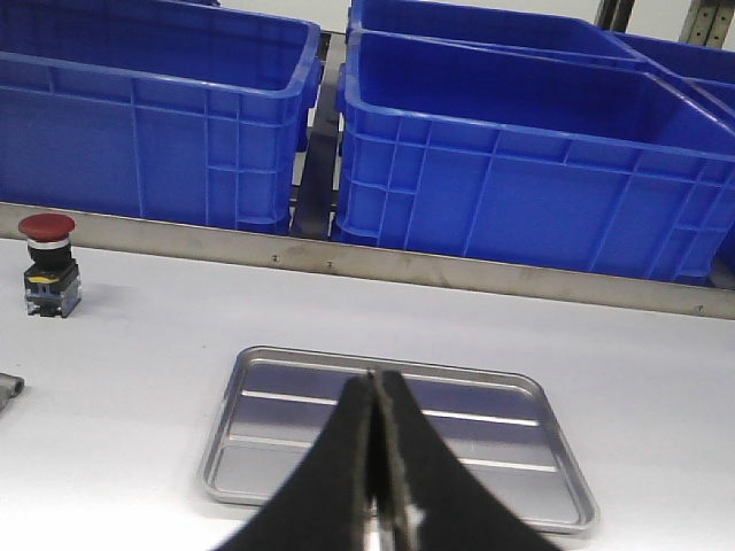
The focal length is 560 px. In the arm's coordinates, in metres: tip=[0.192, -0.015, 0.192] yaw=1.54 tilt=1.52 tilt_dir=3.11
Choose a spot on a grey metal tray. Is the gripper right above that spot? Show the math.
Grey metal tray: pixel (494, 418)
Where the gripper would land: below the picture
Error right in the picture: about 0.107 m
Error up in the picture: about 0.241 m
Picture right, in the arm's axes = (cos(yaw), sin(yaw)) = (cos(1.54), sin(1.54)) = (0.031, 1.000)
Picture up, in the arm's axes = (-sin(yaw), cos(yaw)) = (-1.000, 0.031)
Move = error right * picture right + error up * picture up = 0.107 * (0.031, 1.000) + 0.241 * (-1.000, 0.031) = (-0.238, 0.114) m
Goal = tip + move = (0.192, -0.015) + (-0.238, 0.114) = (-0.046, 0.099) m
Length of the move = sqrt((-0.238)^2 + 0.114^2) = 0.264 m
Lined up (within 0.02 m)? 0.264 >= 0.02, so no
